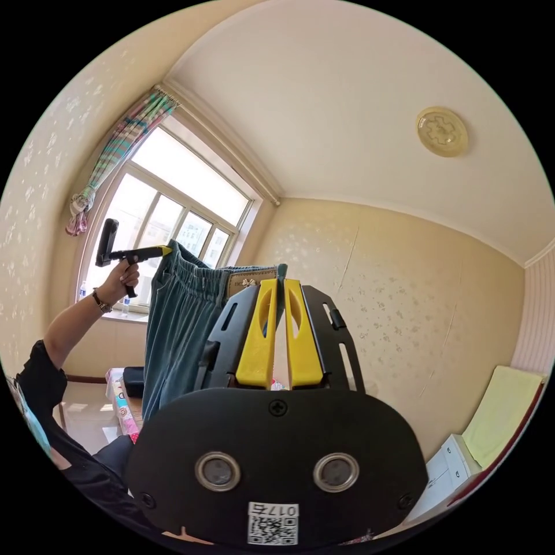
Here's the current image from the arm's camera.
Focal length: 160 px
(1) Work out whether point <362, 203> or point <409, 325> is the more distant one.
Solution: Probably point <362, 203>.
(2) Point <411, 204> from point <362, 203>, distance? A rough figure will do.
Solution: roughly 2 ft
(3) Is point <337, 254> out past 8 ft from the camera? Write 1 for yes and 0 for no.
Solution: 0
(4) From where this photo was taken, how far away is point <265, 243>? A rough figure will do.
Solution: Approximately 8 ft.
